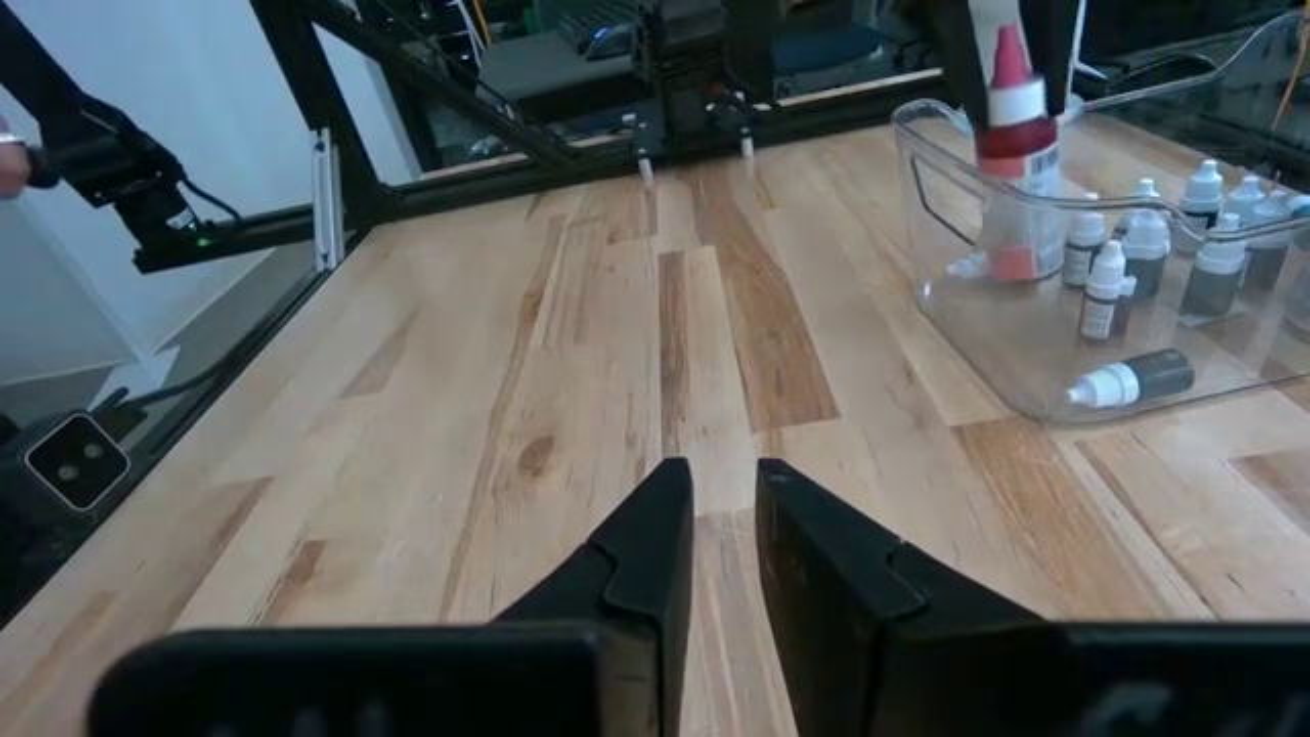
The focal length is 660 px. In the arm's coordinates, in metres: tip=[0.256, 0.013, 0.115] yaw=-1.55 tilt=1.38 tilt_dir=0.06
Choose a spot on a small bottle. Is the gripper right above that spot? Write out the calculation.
Small bottle: pixel (1085, 238)
Spot straight below the gripper: below the picture
Error right in the picture ≈ 0.176 m
Error up in the picture ≈ 0.212 m
Picture right, in the arm's axes = (cos(yaw), sin(yaw)) = (cos(-1.55), sin(-1.55)) = (0.021, -1.000)
Picture up, in the arm's axes = (-sin(yaw), cos(yaw)) = (1.000, 0.021)
Move = error right × picture right + error up × picture up = 0.176 × (0.021, -1.000) + 0.212 × (1.000, 0.021) = (0.216, -0.172) m
Target = tip + move = (0.256, 0.013) + (0.216, -0.172) = (0.472, -0.159) m
Distance to move = √(0.216² + (-0.172)²) = 0.276 m
Lined up (within 0.02 m)? 0.276 ≥ 0.02, so no
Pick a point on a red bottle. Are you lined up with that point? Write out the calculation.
Red bottle: pixel (1016, 150)
Spot straight below the gripper: below the picture
Error right in the picture ≈ 0.149 m
Error up in the picture ≈ 0.228 m
Picture right, in the arm's axes = (cos(yaw), sin(yaw)) = (cos(-1.55), sin(-1.55)) = (0.021, -1.000)
Picture up, in the arm's axes = (-sin(yaw), cos(yaw)) = (1.000, 0.021)
Move = error right × picture right + error up × picture up = 0.149 × (0.021, -1.000) + 0.228 × (1.000, 0.021) = (0.231, -0.144) m
Target = tip + move = (0.256, 0.013) + (0.231, -0.144) = (0.487, -0.131) m
Distance to move = √(0.231² + (-0.144)²) = 0.272 m
Lined up (within 0.02 m)? 0.272 ≥ 0.02, so no
